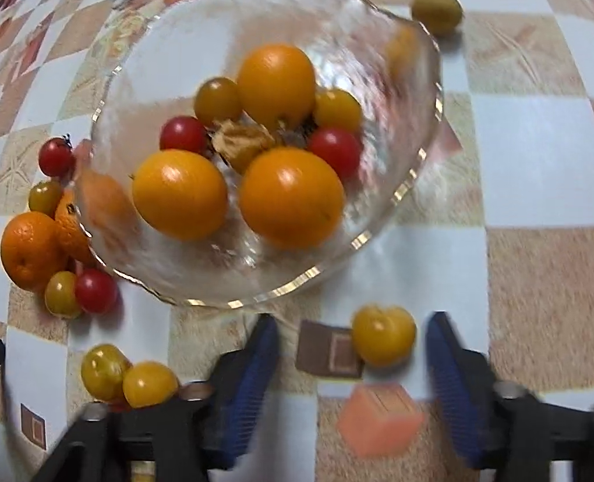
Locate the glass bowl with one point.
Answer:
(406, 185)

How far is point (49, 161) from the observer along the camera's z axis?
0.528 ft

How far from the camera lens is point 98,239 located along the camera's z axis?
4.02 inches

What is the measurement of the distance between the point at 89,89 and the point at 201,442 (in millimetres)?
221

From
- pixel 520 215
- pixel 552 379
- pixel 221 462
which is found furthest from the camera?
pixel 520 215

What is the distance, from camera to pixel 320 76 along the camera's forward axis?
0.139 m

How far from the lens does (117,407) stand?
124 mm

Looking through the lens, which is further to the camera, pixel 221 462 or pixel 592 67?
pixel 592 67

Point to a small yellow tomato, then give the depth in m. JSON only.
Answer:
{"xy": [384, 336], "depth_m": 0.107}

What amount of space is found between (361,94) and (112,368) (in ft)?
0.492

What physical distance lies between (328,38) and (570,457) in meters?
0.168

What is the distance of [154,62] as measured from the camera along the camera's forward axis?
130mm

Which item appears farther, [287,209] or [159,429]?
[287,209]

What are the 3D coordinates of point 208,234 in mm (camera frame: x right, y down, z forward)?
(-33, -2, 130)

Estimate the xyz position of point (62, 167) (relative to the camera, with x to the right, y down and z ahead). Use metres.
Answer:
(-0.133, -0.039, 0.167)

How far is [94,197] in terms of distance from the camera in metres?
0.111

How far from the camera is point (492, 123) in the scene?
5.28 inches

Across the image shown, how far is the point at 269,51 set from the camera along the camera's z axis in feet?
0.414

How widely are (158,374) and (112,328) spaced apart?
4.1 cm
